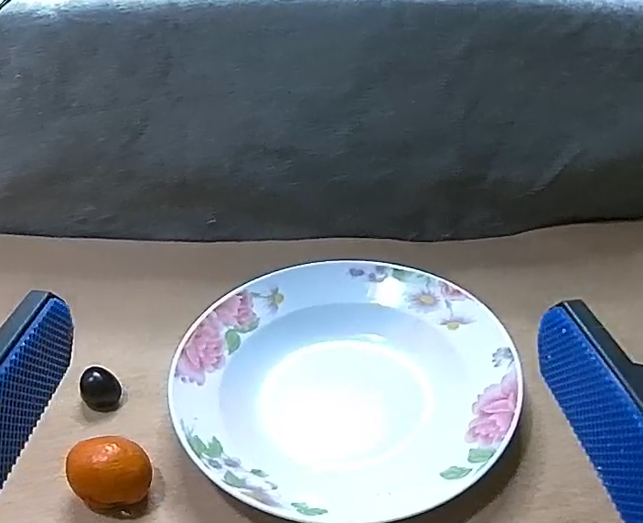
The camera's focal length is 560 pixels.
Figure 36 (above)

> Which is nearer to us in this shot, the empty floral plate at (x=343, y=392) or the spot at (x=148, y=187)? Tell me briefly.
Going with the empty floral plate at (x=343, y=392).
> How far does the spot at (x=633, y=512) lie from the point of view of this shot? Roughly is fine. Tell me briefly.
Maybe 8 cm.
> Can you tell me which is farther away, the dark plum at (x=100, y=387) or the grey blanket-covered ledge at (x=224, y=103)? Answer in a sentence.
The grey blanket-covered ledge is more distant.
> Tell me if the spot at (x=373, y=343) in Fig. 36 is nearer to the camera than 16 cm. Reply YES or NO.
NO
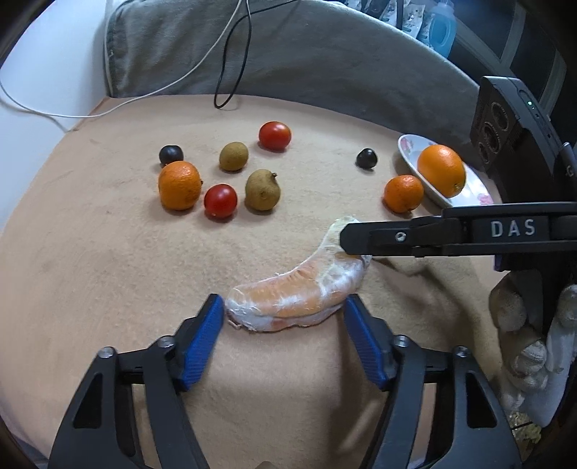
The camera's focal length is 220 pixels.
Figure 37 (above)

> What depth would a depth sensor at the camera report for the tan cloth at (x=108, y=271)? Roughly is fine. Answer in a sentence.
I'd say 11 cm.
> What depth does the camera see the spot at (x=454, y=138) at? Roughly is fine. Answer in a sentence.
The depth is 33 cm.
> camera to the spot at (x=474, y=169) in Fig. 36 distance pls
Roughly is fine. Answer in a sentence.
The camera is 39 cm from the spot at (x=474, y=169) in Fig. 36.
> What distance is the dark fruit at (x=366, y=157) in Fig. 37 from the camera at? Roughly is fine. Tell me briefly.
Approximately 22 cm.
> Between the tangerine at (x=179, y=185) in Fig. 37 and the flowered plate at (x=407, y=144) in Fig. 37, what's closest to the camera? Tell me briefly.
Should be the tangerine.
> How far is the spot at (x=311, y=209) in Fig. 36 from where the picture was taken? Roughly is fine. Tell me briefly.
About 41 cm from the camera.
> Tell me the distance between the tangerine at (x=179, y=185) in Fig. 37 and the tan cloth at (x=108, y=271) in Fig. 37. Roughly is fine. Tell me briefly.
Roughly 8 cm in a straight line.
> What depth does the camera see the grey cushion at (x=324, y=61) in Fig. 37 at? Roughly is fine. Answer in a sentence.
It's roughly 25 cm from the lens.
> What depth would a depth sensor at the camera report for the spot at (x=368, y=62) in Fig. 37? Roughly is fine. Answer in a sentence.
It's roughly 24 cm from the lens.
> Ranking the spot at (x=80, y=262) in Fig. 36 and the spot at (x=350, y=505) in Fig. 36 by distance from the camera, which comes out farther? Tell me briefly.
The spot at (x=80, y=262) in Fig. 36, by depth.
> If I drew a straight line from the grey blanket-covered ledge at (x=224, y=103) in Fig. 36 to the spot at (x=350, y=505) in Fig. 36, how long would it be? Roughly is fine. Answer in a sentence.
They're about 26 cm apart.
